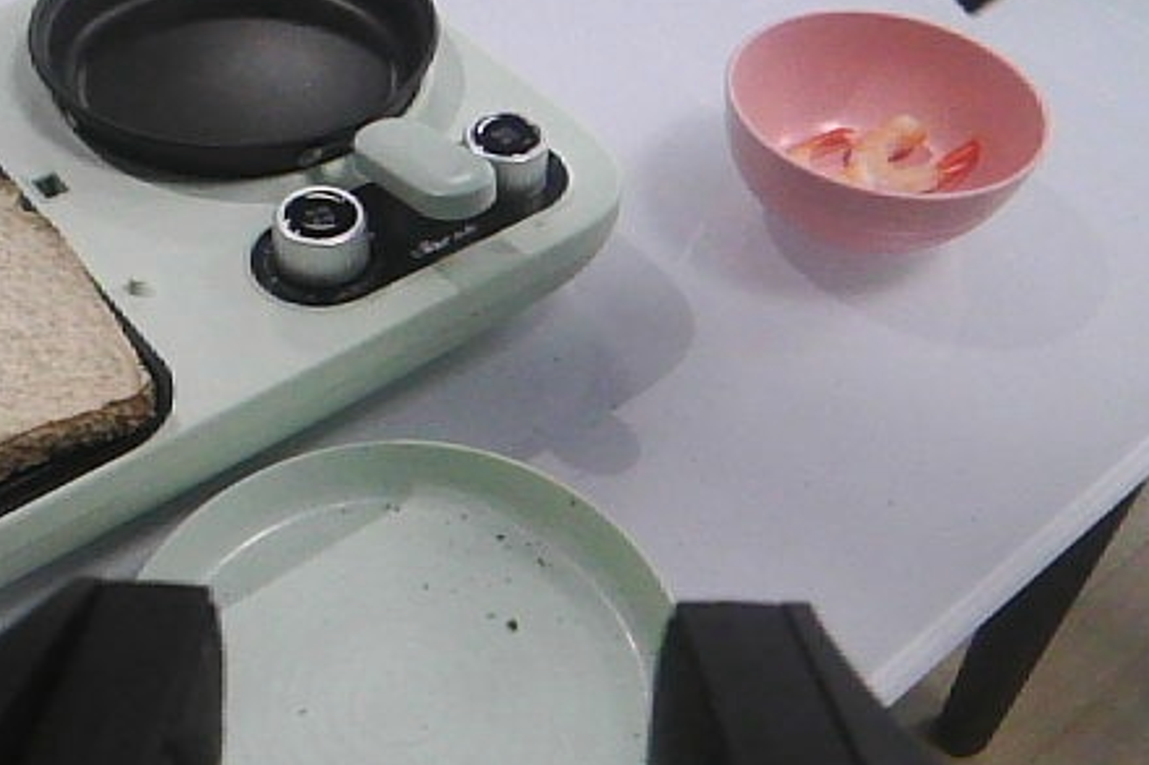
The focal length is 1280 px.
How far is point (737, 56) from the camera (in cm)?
55.7
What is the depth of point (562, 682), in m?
0.414
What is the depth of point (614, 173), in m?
0.508
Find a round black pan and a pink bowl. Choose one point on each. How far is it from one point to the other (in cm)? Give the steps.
Round black pan: pixel (202, 48), depth ~ 55.7 cm
Pink bowl: pixel (847, 69), depth ~ 59.8 cm
Difference in the image plane ~ 29.2 cm
Depth difference = 59.8 - 55.7 = 4.1 cm
Total distance = sqrt(difference in the image plane**2 + depth difference**2) = sqrt(29.2**2 + 4.1**2) = 29.5 cm
